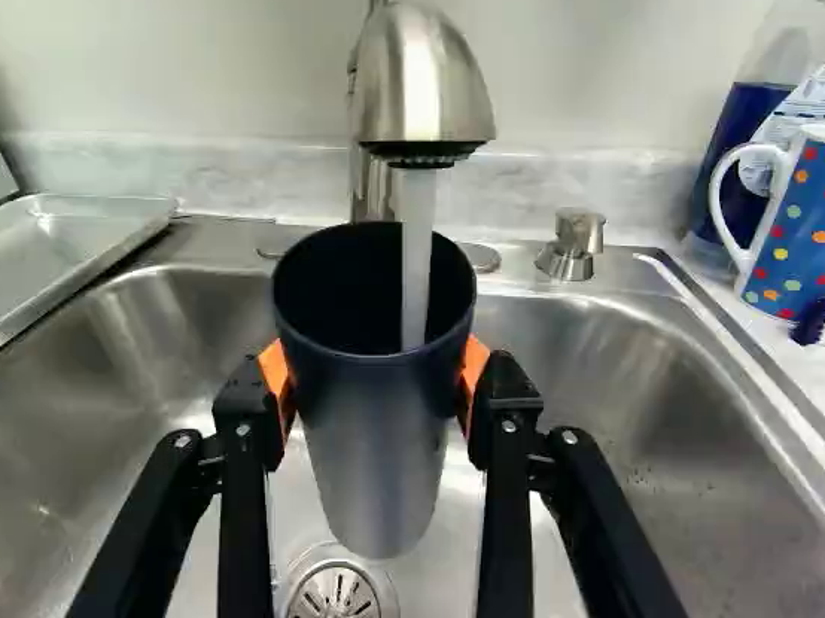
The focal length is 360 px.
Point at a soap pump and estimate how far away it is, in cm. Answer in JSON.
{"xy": [574, 243], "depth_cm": 33.3}
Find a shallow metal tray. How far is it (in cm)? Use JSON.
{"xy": [24, 268], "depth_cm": 36.3}
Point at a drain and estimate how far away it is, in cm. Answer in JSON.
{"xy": [338, 591], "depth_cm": 32.3}
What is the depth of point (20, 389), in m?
0.27
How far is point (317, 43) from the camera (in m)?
0.38
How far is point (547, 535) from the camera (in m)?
0.34
